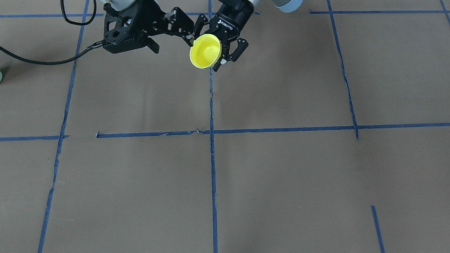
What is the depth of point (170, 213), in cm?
75.0
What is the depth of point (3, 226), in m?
0.72
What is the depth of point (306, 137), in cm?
84.5
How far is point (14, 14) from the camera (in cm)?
96.4
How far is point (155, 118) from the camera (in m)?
0.84
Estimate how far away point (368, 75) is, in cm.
92.7
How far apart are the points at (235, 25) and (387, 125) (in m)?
0.51
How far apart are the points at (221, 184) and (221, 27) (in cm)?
39.2
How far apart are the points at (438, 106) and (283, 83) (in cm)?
45.4
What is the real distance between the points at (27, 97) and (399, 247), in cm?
103.9
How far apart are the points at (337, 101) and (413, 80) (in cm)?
25.3
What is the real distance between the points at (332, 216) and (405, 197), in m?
0.20
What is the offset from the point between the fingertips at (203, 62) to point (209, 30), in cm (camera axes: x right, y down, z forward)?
1.7, -7.6, -1.6
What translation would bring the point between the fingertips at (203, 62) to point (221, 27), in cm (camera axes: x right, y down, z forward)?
4.6, -8.3, -1.7
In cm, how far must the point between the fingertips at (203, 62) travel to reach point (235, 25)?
12.0
